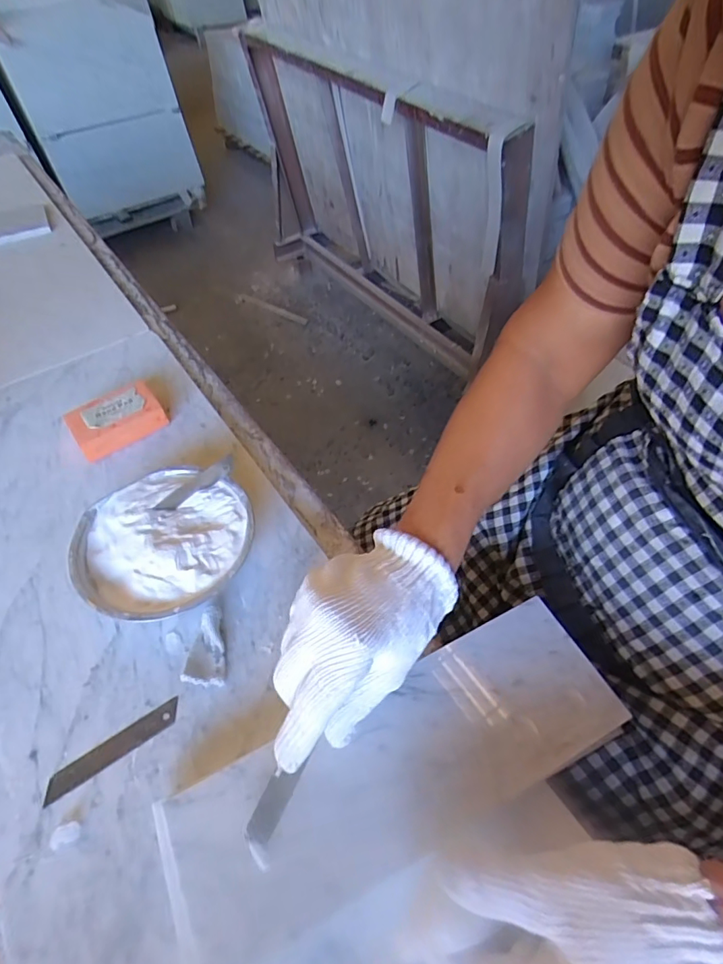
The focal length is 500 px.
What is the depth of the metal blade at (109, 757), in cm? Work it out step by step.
Edge pixels: (45, 793), (176, 710)
Physical size ≈ 11.3 cm
Size in the image = sqrt((176 - 45)^2 + (793 - 710)^2) = 155 px
Depth = focal length * physical size / size in the image = 500 * 11.3 / 155 = 36.5 cm
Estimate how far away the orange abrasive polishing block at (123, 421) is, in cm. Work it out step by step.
Edge pixels: (74, 440), (158, 400)
Physical size ≈ 10.3 cm
Size in the image = sqrt((158 - 74)^2 + (440 - 400)^2) = 93 px
Depth = focal length * physical size / size in the image = 500 * 10.3 / 93 = 55.4 cm
